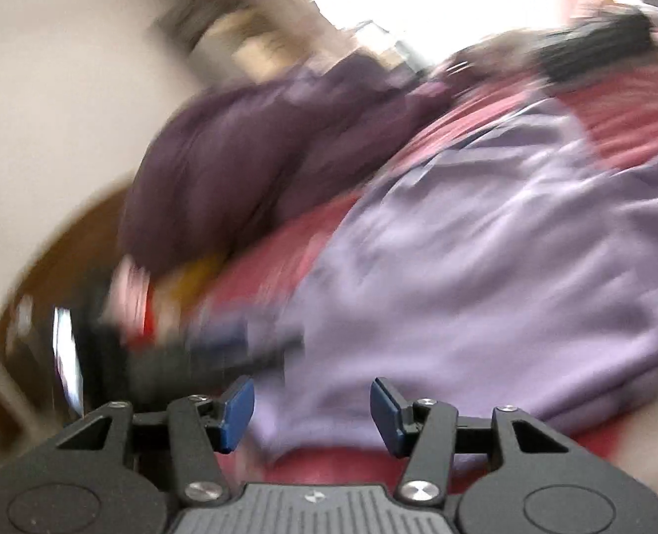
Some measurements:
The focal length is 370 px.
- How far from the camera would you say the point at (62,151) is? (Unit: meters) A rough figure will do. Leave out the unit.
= 1.37
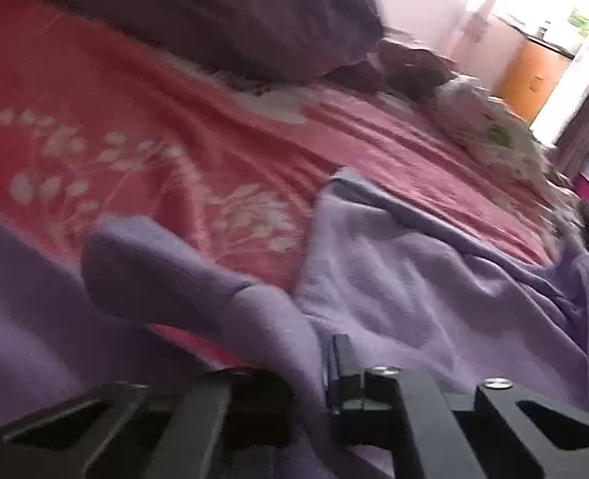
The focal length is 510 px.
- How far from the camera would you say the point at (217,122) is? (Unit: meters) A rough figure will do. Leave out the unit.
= 0.43
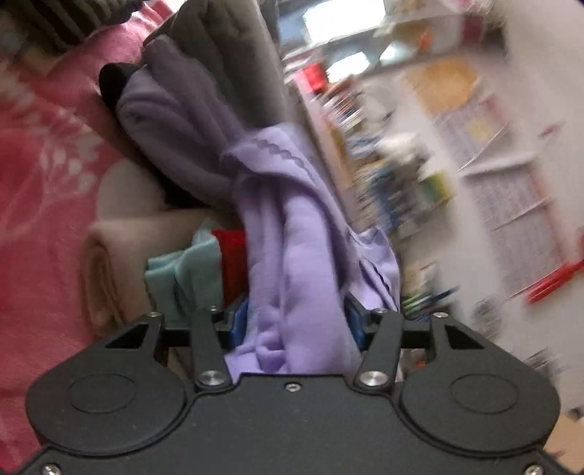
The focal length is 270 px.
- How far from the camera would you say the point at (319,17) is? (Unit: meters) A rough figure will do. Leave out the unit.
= 1.36
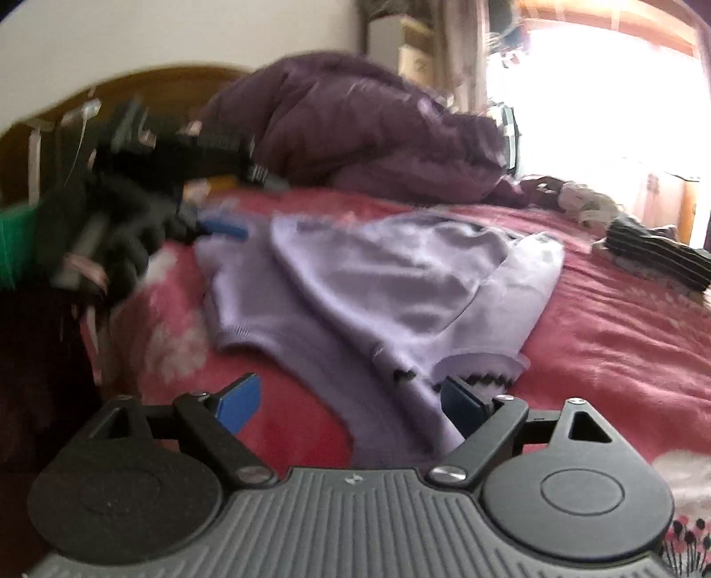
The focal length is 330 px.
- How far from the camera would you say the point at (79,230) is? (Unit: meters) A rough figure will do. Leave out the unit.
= 0.18
